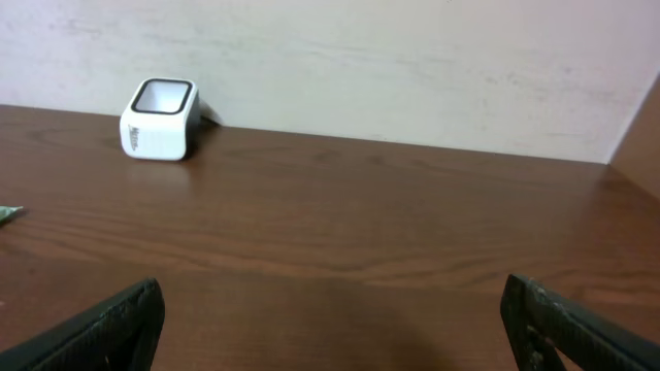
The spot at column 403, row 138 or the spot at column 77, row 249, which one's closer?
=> The spot at column 77, row 249.
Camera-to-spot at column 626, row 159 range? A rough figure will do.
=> 61 cm.
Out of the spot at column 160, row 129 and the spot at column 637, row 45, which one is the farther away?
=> The spot at column 637, row 45.
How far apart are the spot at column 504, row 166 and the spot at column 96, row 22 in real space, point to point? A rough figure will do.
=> 71 cm.
